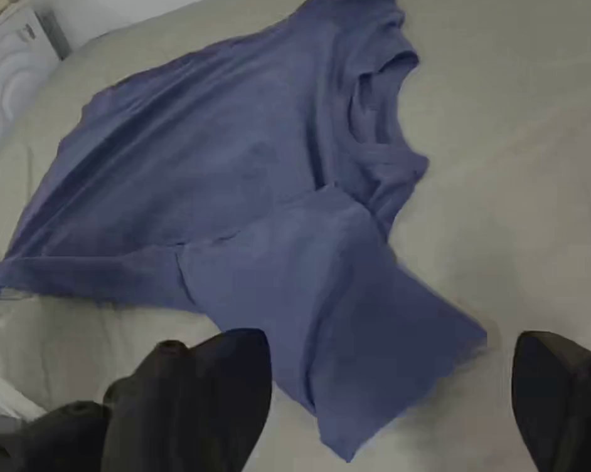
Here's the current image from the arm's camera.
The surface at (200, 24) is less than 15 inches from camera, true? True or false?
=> false
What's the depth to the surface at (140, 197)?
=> The surface at (140, 197) sits about 15 inches away.
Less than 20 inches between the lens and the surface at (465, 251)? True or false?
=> true
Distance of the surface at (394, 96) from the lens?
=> Somewhere near 13 inches.
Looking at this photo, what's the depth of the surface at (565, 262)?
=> Maybe 8 inches.
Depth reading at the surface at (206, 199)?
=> I'd say 14 inches.
